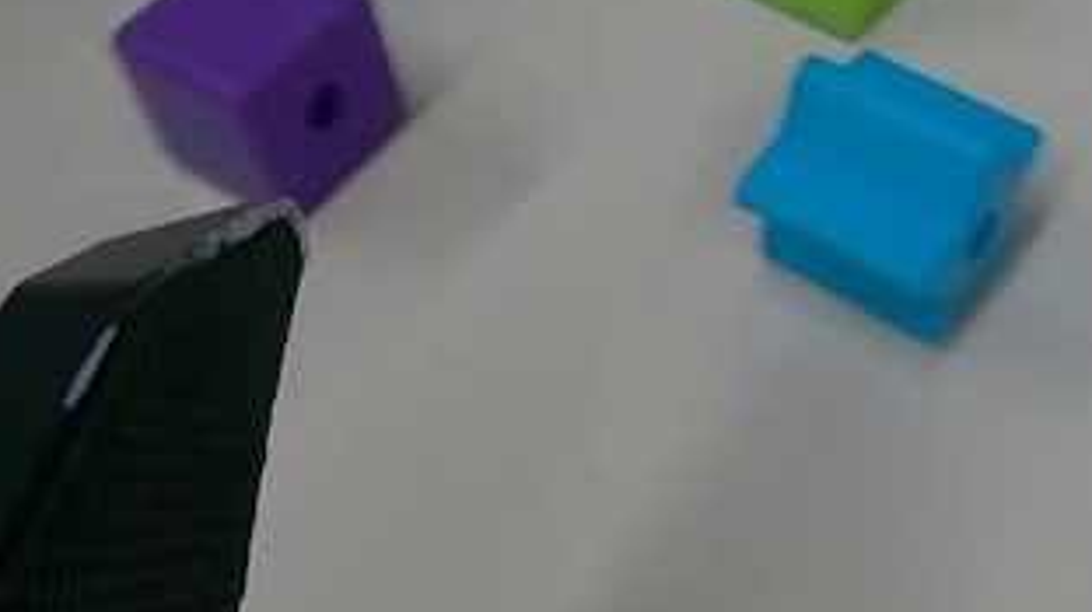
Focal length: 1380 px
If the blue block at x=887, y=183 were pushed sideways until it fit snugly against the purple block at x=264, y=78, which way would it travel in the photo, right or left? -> left
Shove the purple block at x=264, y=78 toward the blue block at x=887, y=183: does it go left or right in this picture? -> right
